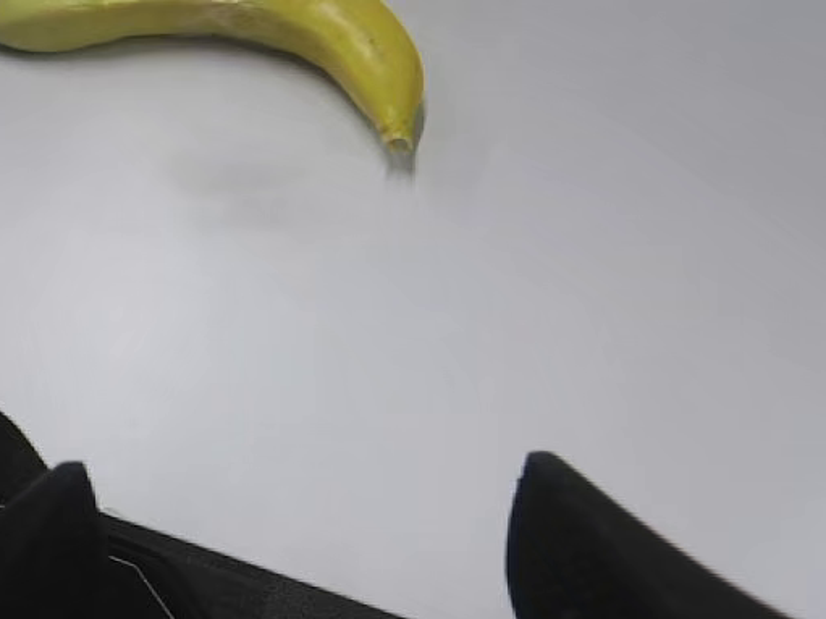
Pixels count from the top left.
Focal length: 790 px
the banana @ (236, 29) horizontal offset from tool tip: 26 mm left
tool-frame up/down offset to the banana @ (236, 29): 60 mm up
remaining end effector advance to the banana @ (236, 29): 267 mm
